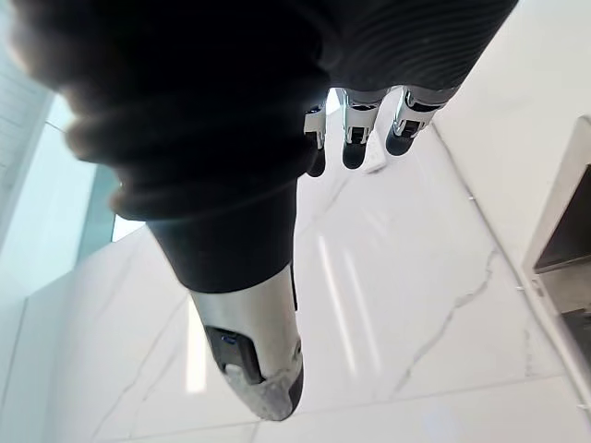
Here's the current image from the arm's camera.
**How distant is the point at 119,403 from the point at 438,398? In cm, please. Digits only.**
100.9

**How distant is the point at 429,351 from the point at 349,71? In cm, please. Digits only.**
63.8

**How distant is the point at 369,231 from the point at 119,255? In cm, please. Digits only.**
111.7

**What depth would a depth sensor at the camera report for the point at 453,196? In cm, please. Digits only.**
62.8

**Which one's further back, the point at 369,231 or the point at 438,398?**
point at 369,231

